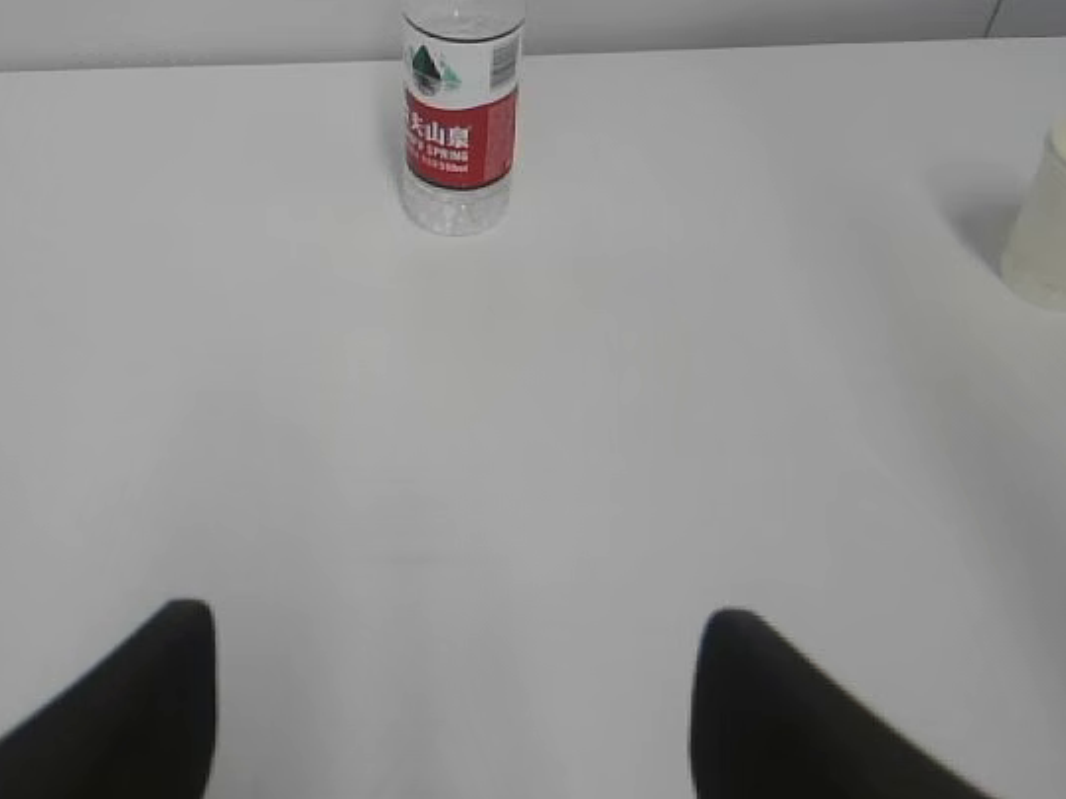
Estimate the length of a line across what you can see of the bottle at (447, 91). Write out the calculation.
Real span ≈ 5.7 cm
Edge pixels: (406, 90), (516, 95)
Span in pixels = √((516 - 406)² + (95 - 90)²) = 110 px
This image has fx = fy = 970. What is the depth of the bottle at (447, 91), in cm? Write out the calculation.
Distance = focal length × real span / span in pixels = 970 × 5.7 / 110 = 50.3 cm
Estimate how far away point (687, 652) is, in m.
0.379
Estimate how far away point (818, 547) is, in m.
0.413
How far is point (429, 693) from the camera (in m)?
0.365
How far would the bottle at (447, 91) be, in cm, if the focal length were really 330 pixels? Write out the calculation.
Distance = focal length × real span / span in pixels = 330 × 5.7 / 110 = 17.1 cm
